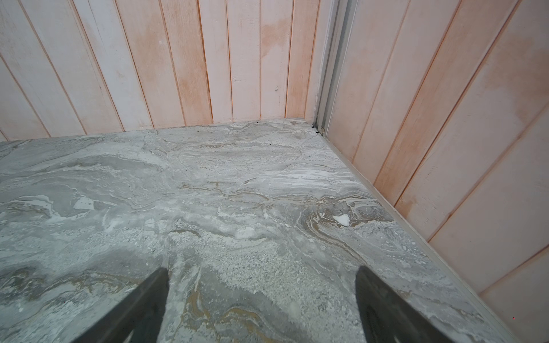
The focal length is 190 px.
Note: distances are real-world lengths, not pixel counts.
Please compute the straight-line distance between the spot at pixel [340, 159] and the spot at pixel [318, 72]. They're about 229mm apart.
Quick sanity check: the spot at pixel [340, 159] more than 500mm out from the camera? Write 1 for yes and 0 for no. 0
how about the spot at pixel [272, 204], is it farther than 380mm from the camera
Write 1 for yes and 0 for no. 0
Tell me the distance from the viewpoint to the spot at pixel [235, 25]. 386mm or so.
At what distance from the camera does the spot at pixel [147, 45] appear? Maybe 375mm.
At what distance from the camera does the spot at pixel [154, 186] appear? 302mm from the camera.
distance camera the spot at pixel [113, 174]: Close to 322mm.
